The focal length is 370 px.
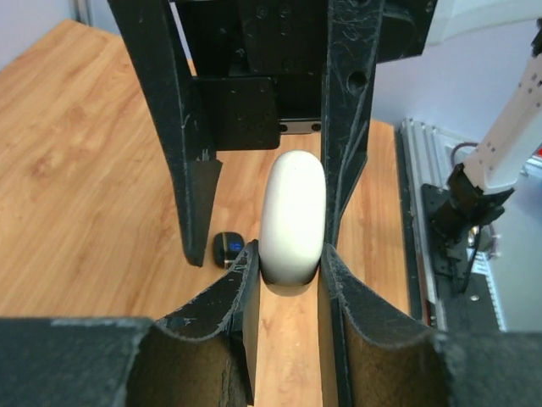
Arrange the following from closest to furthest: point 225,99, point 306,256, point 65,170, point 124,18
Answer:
point 306,256 → point 124,18 → point 225,99 → point 65,170

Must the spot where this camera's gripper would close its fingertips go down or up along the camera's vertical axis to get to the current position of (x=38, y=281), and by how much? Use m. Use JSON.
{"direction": "down", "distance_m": 0.070}

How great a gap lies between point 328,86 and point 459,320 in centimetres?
51.0

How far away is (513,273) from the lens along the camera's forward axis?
61.6 cm

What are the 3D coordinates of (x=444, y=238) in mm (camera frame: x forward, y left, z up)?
(613, -300, -61)

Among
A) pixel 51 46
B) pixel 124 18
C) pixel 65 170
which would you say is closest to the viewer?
pixel 124 18

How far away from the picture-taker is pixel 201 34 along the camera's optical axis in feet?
0.592

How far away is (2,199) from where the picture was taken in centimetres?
48.2

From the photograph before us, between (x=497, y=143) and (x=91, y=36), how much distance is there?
0.741 metres

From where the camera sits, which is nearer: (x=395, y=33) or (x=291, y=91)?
(x=291, y=91)

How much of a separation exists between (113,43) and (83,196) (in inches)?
14.88

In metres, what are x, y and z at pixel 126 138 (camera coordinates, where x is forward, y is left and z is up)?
(0.595, 0.228, 0.103)

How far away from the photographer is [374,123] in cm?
79.3

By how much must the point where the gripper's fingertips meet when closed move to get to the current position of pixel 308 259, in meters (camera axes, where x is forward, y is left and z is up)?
(-0.030, -0.004, 0.001)

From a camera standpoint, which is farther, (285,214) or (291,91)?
(291,91)

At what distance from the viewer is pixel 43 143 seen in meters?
0.550

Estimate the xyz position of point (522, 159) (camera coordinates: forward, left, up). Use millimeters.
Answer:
(456, -328, 57)

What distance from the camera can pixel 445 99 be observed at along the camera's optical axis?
2.589 ft

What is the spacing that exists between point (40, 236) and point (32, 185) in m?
0.084

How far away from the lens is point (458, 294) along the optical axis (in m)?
0.558

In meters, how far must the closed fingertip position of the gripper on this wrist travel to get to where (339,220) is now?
0.029

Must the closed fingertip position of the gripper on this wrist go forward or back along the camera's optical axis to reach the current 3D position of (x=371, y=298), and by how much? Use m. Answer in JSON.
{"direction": "back", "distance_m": 0.059}

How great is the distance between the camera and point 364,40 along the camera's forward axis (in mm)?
144

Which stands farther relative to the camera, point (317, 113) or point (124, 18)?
point (317, 113)

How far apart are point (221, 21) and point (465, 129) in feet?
2.682

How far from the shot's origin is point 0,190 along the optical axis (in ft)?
1.603

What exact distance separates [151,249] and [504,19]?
1.478 ft
